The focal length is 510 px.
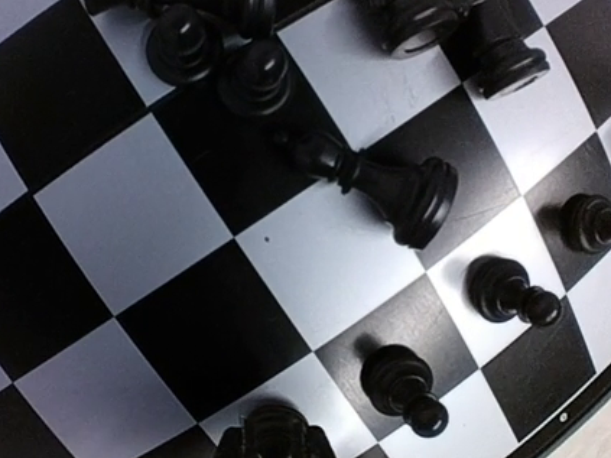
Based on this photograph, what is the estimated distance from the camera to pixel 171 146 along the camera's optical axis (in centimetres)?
10.3

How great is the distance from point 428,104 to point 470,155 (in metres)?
0.016

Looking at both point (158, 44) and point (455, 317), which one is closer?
point (158, 44)

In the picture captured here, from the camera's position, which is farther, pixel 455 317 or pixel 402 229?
pixel 455 317

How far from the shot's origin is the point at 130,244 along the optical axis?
104 mm

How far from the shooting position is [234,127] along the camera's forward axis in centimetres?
10.4

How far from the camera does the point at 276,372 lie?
0.113 m

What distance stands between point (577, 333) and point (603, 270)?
0.062 feet

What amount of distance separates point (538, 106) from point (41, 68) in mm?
118

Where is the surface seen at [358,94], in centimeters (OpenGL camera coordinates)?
(1.2, 2.9, -10.9)

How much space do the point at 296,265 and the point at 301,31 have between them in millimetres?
51

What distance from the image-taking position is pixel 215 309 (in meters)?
0.109

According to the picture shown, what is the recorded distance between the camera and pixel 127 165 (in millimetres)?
101

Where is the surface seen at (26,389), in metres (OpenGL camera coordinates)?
(-0.064, -0.039, -0.103)

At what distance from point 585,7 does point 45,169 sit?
0.144 m

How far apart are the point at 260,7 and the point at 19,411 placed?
105mm

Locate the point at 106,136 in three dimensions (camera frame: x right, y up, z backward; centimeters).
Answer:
(-4.1, 1.9, -10.0)

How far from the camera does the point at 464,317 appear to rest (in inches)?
4.74

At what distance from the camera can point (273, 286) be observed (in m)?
0.110

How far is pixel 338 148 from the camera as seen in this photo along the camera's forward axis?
0.100 meters
